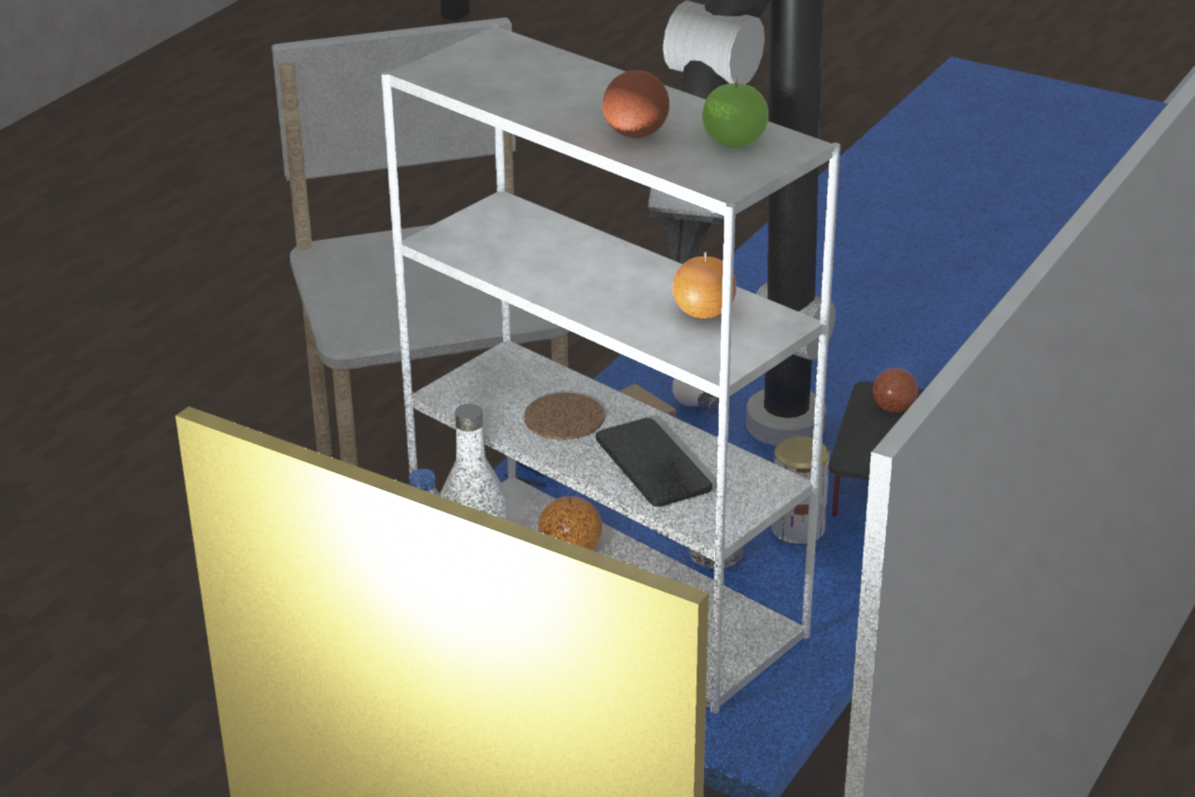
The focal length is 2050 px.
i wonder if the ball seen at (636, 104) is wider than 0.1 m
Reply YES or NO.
NO.
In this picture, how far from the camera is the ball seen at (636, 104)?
2.00 m.
